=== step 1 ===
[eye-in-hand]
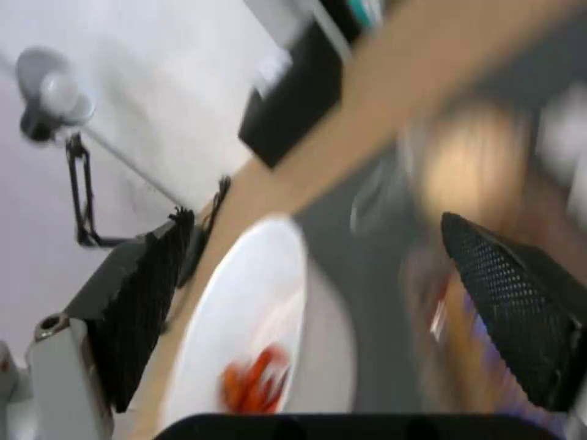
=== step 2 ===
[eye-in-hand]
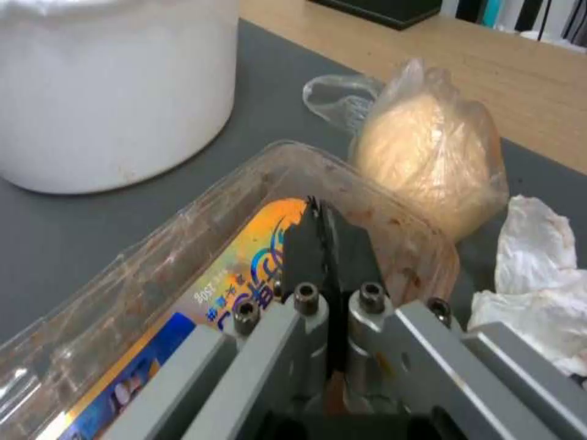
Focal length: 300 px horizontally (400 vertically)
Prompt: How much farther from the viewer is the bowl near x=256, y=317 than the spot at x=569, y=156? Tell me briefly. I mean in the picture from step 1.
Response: Just about 147 millimeters.

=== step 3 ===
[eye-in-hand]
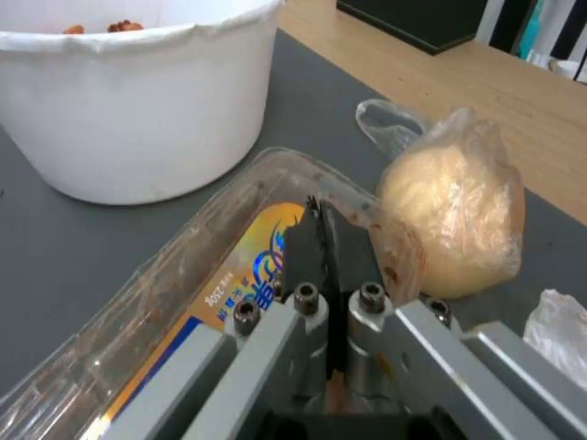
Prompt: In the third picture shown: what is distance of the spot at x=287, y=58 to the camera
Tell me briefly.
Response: It's roughly 380 millimeters from the lens.

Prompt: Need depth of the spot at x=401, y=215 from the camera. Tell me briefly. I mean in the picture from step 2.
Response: That's 157 millimeters.

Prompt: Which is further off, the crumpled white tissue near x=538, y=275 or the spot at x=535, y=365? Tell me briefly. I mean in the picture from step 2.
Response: It's the crumpled white tissue near x=538, y=275.

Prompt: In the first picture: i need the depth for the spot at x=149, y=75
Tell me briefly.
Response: About 725 millimeters from the camera.

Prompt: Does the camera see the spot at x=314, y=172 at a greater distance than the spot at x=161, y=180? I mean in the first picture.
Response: no

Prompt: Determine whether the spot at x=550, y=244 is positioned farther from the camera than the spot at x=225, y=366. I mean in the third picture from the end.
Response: no

